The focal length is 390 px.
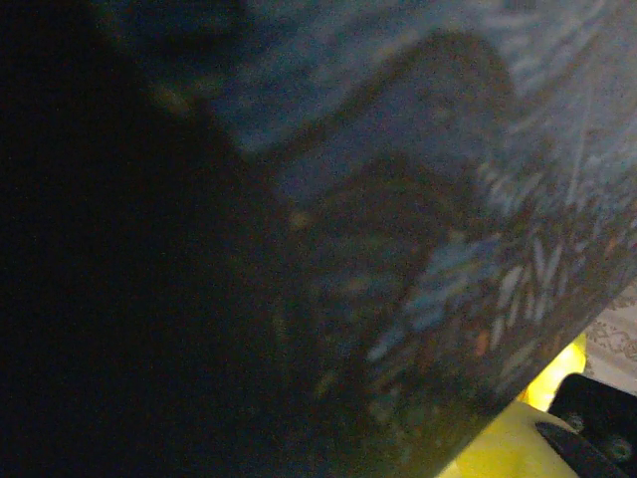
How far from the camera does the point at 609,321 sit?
0.546m

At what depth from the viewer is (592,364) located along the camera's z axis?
539mm

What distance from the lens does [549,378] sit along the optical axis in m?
0.312

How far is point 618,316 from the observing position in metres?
0.542

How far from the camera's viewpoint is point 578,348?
303 millimetres
